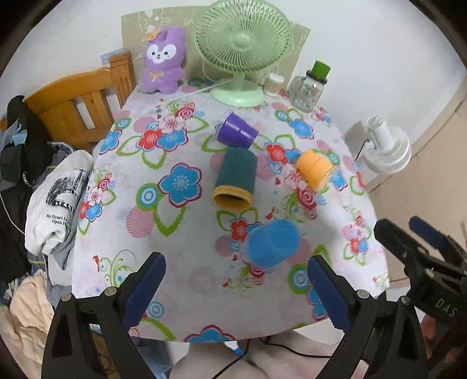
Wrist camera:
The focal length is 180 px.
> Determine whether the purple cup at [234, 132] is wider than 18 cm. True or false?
false
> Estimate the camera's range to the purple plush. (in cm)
Close to 39.5 cm.
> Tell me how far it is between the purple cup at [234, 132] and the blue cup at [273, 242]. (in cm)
It comes to 23.4 cm.
